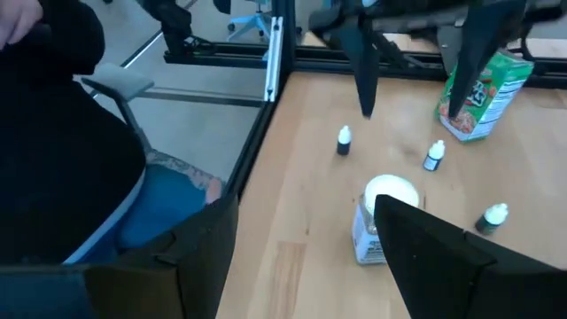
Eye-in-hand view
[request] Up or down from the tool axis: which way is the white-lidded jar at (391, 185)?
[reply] It's down.
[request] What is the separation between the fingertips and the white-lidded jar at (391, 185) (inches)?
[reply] I estimate 6.7 in.
